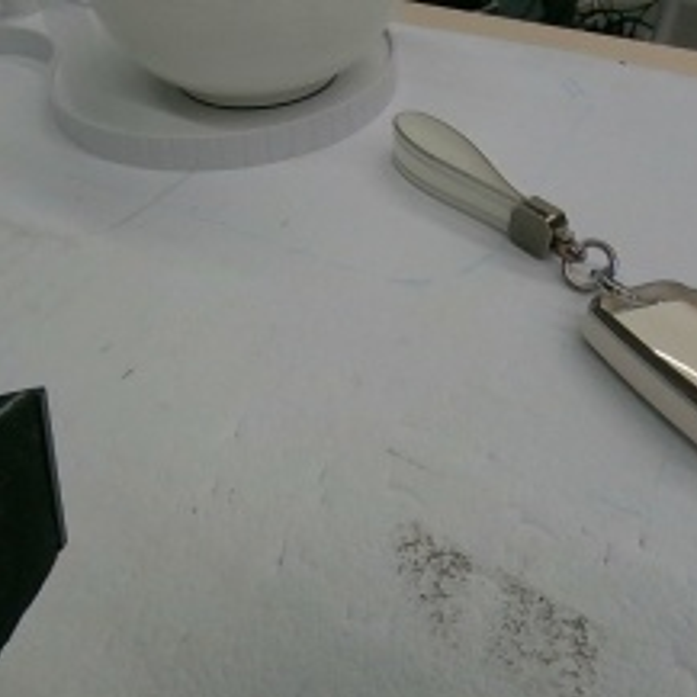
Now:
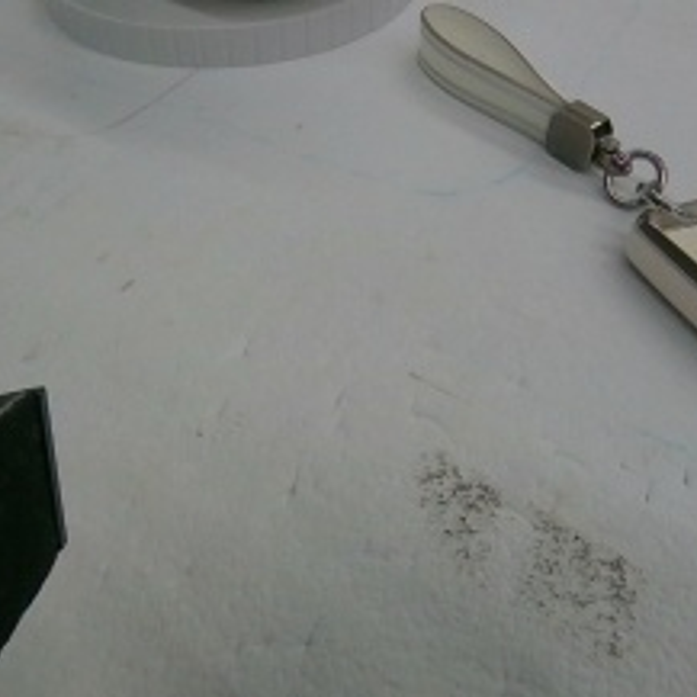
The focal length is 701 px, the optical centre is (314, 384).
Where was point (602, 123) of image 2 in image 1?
[557, 216]
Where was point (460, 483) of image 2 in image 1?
[434, 550]
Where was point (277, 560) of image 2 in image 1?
[266, 626]
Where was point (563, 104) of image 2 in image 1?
[522, 199]
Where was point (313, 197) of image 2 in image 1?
[297, 288]
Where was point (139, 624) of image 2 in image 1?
[139, 690]
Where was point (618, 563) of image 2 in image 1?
[579, 622]
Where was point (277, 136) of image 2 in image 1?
[265, 232]
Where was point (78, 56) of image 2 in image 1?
[83, 162]
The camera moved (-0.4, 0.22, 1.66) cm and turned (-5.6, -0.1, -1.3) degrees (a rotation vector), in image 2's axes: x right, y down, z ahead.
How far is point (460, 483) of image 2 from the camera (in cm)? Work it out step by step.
Same point in image 1: (434, 550)
Lens distortion: small
With the camera's turn undone = (434, 550) rotated by (5.6, 0.1, 1.3) degrees = (430, 482)
Shift in x = 430 - 460 = -30 px
Pixels from centre = 430 - 314 = 116 px
Depth = (focal length × move right - pixels from centre × move ahead) / shift = (701 × (-0.4) - 116 × 1.66) / (-30) = (-280.4 - 192.56) / (-30) = -472.96 / (-30) = 15.8 cm
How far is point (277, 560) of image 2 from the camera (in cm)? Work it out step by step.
Same point in image 1: (266, 626)
Lens distortion: small
With the camera's turn undone = (266, 626) rotated by (5.6, 0.1, 1.3) degrees = (264, 550)
Shift in x = 264 - 277 = -13 px
Pixels from centre = 264 - 314 = -50 px
Depth = (focal length × move right - pixels from centre × move ahead) / shift = (701 × (-0.4) - (-50) × 1.66) / (-13) = (-280.4 - (-83)) / (-13) = -197.4 / (-13) = 15.2 cm
